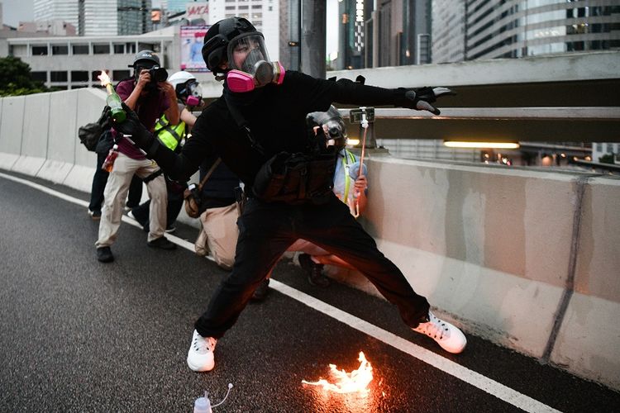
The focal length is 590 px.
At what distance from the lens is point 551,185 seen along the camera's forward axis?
3.70 meters

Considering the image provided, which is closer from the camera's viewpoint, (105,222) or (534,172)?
(534,172)

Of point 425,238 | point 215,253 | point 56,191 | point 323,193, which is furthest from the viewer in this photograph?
point 56,191

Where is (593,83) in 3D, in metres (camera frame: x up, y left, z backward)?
(2.99, -6.87, -14.38)

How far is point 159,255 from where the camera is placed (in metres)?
6.26

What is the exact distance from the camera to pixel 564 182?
3633mm

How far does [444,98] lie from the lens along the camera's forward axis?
17000mm

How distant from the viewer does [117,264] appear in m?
5.91

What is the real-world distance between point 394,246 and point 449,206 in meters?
0.70

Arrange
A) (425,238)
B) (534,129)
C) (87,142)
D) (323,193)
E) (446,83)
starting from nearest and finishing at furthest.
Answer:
(323,193) → (425,238) → (87,142) → (446,83) → (534,129)

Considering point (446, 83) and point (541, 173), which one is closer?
point (541, 173)

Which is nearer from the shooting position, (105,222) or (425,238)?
(425,238)

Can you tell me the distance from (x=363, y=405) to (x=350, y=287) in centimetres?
199

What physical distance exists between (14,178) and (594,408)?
1181 centimetres

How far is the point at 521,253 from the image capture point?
12.8ft

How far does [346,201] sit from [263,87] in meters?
1.65

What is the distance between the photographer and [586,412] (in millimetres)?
3014

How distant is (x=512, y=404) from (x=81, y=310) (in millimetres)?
3163

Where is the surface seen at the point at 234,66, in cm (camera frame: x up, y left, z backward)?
(80, 43, -338)

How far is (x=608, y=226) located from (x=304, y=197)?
1.76 metres

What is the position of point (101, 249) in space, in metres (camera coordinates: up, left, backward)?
(-0.44, 2.14, -6.09)

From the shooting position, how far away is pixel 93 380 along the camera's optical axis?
3.39 m

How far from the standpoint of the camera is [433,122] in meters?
20.6
